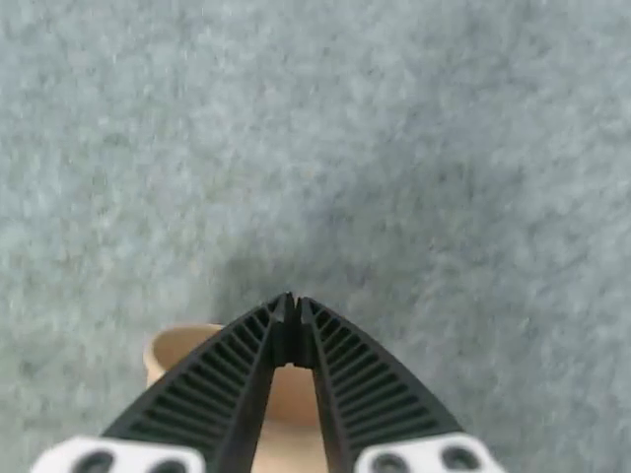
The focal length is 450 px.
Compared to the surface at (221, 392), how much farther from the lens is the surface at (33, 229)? about 11.0 cm
